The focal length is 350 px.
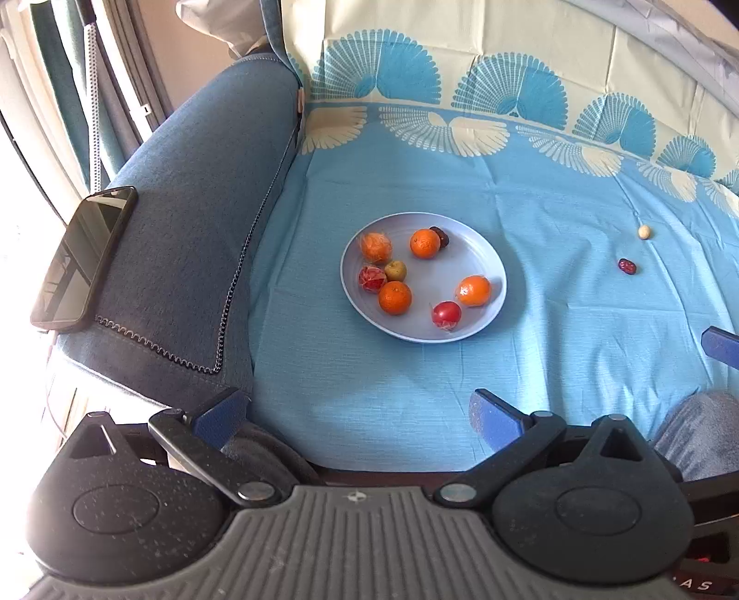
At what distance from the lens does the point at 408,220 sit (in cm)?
44.9

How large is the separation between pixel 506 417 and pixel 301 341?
28.3 cm

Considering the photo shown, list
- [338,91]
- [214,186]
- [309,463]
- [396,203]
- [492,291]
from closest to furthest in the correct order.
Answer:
[309,463] → [214,186] → [492,291] → [396,203] → [338,91]

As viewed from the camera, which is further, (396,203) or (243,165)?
(396,203)

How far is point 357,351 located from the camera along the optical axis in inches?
14.27

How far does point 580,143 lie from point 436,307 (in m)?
0.618

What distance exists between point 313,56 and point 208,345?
585 millimetres

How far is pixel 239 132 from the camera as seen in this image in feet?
1.340

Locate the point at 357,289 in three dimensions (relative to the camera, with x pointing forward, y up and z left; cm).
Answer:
(39.1, 2.2, 0.3)

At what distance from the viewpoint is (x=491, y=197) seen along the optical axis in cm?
50.6

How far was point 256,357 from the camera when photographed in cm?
34.5

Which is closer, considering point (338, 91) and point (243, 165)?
point (243, 165)

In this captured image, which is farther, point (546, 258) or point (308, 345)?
point (546, 258)

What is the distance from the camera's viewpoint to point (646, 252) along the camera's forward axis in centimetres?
43.8

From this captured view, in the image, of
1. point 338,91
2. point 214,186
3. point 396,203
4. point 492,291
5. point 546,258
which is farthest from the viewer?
point 338,91

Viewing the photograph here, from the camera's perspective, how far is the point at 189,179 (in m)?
0.322

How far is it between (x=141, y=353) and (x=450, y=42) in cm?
71.9

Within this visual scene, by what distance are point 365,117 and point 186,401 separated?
0.620 meters

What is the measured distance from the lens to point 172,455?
0.243 ft

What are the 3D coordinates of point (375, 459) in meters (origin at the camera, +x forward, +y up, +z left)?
(0.309, -0.145, -0.015)

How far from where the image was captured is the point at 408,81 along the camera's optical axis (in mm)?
584

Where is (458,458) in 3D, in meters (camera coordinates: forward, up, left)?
(0.305, -0.147, -0.097)

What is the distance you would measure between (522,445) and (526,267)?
0.400 m
